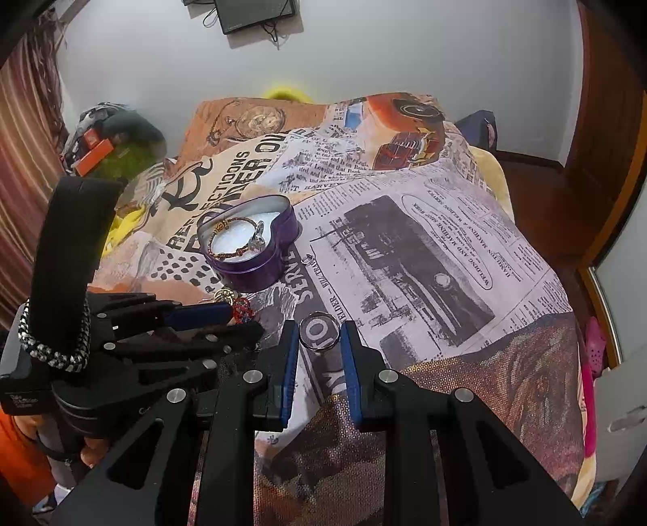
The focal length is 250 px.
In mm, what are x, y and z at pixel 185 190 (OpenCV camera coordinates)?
(-198, -117, 331)

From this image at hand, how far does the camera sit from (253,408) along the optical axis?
65 millimetres

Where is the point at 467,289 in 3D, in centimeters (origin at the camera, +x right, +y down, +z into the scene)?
(11.5, 1.6, 16.4)

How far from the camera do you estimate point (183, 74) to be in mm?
1004

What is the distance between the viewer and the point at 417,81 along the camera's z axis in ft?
3.294

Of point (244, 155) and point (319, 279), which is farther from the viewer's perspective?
point (244, 155)

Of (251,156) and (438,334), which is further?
(251,156)

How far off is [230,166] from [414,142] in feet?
1.015

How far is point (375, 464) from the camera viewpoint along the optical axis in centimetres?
9.8

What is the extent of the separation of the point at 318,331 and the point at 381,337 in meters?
0.043

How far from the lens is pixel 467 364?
12.3 centimetres

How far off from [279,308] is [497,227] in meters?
0.223

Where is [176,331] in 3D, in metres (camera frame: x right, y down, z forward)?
(-0.098, 0.046, 0.153)

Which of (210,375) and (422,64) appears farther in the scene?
(422,64)

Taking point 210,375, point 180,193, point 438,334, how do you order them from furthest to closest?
1. point 180,193
2. point 438,334
3. point 210,375

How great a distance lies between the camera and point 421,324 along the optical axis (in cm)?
14.9

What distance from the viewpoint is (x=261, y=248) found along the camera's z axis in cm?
20.9

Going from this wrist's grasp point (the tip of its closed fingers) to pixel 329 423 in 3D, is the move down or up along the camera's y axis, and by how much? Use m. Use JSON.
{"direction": "down", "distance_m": 0.050}

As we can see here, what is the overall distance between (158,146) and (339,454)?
77.32 inches

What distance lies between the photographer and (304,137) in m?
0.382

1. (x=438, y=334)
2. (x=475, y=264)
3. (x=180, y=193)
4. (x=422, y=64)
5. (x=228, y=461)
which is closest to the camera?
(x=228, y=461)

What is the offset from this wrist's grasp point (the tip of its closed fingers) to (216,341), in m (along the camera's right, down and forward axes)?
(-0.060, 0.008, 0.008)

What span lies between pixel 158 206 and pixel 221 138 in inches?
12.44

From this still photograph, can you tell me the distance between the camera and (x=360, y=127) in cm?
51.0

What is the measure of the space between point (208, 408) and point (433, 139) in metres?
0.495

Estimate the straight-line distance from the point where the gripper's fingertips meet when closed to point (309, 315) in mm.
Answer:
47

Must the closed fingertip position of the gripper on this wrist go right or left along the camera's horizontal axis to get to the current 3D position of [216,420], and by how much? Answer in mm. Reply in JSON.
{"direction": "left", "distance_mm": 28}
